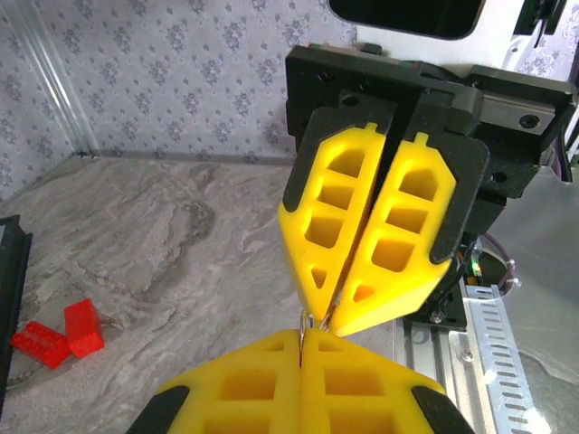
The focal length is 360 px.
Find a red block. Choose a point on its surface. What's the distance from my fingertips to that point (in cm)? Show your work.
Where the fingertips would meet: at (298, 351), depth ≈ 9.3 cm
Red block: at (85, 339), depth ≈ 39.4 cm
Ahead = object depth - fingertip depth = 39.4 - 9.3 = 30.1 cm
Right of the fingertips ≈ -23.5 cm
Down from the fingertips ≈ 10.2 cm
Straight-line distance = √(ahead² + right² + down²) = √(30.1² + (-23.5)² + 10.2²) = 39.5 cm
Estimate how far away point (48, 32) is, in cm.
72.1
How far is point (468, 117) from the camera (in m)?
0.111
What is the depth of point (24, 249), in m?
0.546
